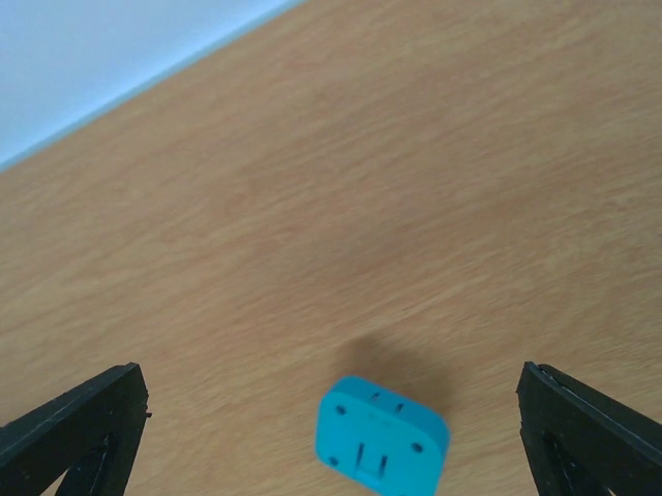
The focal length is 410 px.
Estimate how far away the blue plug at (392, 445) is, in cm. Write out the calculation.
Physical size: about 6.4 cm
Edges: (318, 412), (442, 468)
Apparent size = sqrt((442 - 318)^2 + (468 - 412)^2) = 136 px
Depth = focal length * physical size / apparent size = 410 * 6.4 / 136 = 19.3 cm
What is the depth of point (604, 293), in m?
0.216
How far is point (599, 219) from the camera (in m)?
0.230
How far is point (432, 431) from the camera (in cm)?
18.2
